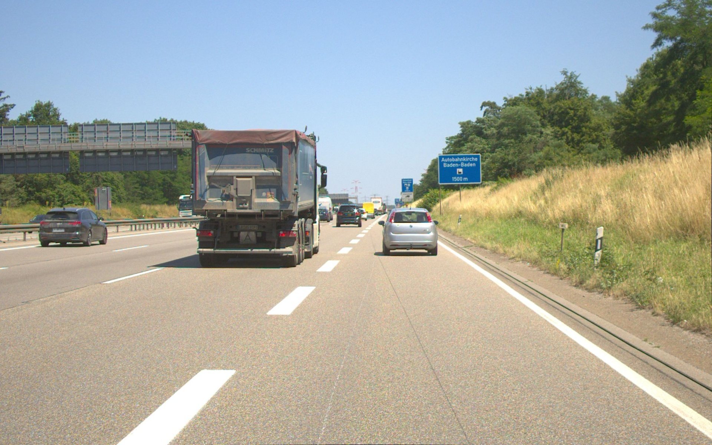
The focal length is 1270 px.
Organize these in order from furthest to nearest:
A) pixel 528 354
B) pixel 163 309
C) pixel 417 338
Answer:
pixel 163 309, pixel 417 338, pixel 528 354

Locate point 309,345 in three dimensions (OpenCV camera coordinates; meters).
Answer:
(-0.49, 1.38, 13.89)

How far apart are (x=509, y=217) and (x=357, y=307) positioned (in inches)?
1626

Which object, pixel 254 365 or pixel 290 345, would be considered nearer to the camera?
pixel 254 365

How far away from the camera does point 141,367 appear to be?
1186 centimetres

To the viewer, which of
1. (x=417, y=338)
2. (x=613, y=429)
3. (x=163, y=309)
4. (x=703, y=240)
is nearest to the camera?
(x=613, y=429)

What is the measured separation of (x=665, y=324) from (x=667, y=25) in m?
60.2

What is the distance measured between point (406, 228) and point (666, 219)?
1162 centimetres

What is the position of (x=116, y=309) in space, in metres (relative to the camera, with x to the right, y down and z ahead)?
(-3.41, 1.31, 18.26)

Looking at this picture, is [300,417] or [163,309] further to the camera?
[163,309]

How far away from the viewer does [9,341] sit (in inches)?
552

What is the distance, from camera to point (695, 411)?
30.9 feet

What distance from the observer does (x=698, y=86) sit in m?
72.4

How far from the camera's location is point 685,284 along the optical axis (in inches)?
750

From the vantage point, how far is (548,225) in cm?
4466

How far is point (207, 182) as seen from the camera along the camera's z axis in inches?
1150

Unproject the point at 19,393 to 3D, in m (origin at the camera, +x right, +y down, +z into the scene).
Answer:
(-2.68, 1.40, 10.19)

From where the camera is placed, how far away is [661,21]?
73145mm

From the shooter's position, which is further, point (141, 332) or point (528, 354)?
point (141, 332)

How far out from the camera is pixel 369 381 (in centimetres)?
1106

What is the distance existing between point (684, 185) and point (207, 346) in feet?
55.6

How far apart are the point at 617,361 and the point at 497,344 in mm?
1777

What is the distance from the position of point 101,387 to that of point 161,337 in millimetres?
3858
